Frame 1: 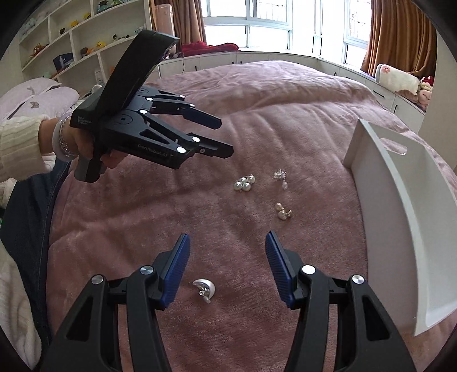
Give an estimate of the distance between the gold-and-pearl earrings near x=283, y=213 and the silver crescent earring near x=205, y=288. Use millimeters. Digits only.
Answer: 130
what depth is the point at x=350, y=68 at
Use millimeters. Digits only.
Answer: 1260
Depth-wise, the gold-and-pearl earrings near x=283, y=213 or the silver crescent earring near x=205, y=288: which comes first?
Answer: silver crescent earring
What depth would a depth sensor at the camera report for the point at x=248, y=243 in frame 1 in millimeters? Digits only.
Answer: 203
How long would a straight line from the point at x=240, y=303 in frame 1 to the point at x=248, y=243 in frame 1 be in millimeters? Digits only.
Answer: 73
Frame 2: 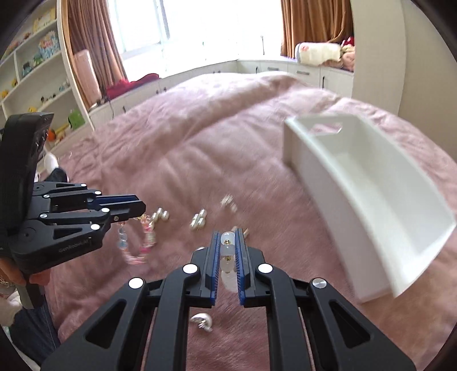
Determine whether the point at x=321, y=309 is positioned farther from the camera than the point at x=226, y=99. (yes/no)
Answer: No
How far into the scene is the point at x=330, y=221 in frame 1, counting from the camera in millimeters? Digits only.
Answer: 202
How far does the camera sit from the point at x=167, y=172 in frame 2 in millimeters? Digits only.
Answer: 334
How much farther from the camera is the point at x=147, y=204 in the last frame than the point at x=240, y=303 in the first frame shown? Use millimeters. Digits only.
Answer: 128
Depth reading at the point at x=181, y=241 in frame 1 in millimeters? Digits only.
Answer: 108
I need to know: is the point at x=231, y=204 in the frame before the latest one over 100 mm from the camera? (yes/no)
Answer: Yes
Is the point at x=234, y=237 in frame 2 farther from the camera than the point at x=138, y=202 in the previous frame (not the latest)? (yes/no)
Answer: No
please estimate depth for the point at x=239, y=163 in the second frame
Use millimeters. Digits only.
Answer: 331
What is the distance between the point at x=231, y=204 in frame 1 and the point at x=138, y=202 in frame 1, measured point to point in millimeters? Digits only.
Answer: 138
